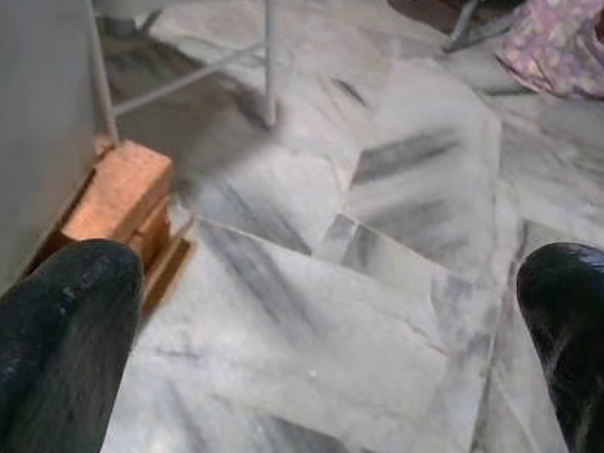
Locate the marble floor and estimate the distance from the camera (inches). (403, 327), 42.2 inches
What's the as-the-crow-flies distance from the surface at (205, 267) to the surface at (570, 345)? 39.1 inches.
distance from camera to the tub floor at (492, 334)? Not in this picture.
